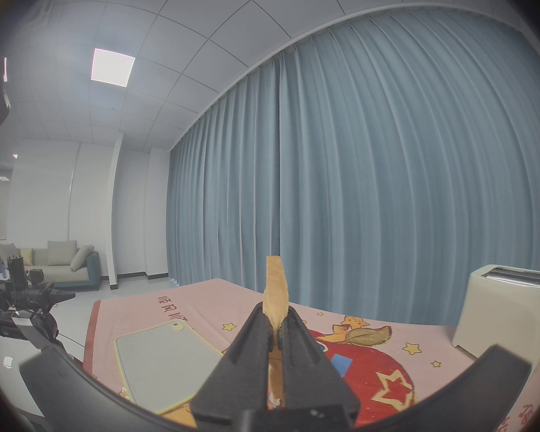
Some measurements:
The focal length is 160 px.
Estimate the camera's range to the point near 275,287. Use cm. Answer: 9.0 centimeters
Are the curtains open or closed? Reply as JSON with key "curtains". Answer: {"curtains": "closed"}
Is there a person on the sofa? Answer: No, nobody is there.
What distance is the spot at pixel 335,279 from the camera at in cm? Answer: 89.2 centimeters
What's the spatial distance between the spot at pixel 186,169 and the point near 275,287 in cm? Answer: 286.0 centimeters
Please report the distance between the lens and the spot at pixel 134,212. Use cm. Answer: 281.7 centimeters
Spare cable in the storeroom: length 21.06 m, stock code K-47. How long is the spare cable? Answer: The spare cable is 21.06 m long.
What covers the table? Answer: The table is covered with a pink cloth printed with stars and cartoon designs.
